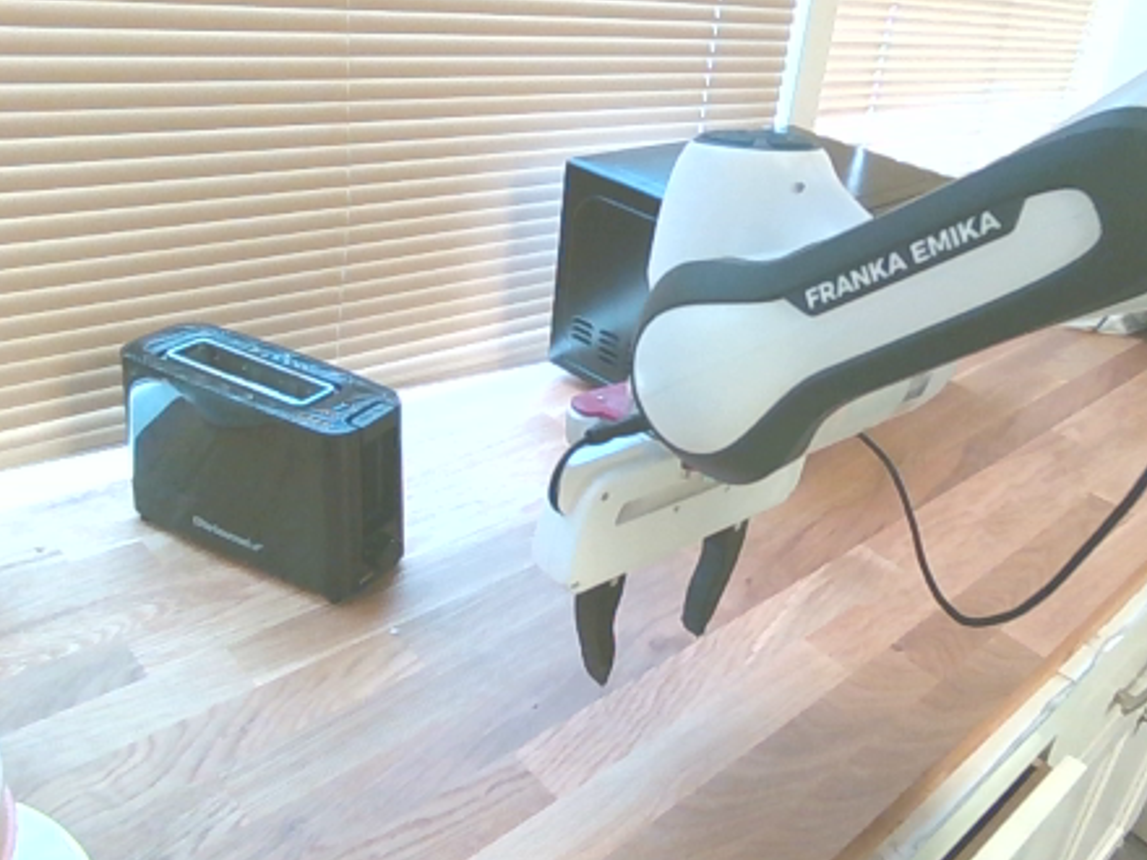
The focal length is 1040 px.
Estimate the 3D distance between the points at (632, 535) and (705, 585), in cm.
12.5
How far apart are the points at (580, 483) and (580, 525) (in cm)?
2.2
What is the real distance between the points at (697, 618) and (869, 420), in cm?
28.3
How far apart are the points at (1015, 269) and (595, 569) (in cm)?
31.6
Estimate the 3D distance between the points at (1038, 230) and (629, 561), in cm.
33.4
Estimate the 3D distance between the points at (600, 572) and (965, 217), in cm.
31.6
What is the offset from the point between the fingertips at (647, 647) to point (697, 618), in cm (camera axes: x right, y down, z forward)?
3.2, -1.4, 2.1
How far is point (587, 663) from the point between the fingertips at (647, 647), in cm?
5.0
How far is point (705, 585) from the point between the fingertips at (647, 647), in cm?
5.5
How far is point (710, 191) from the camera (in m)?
0.526
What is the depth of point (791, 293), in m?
0.410
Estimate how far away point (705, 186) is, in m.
0.528
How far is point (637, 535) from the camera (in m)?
0.596
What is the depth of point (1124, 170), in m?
0.341
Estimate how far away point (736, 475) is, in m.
0.449
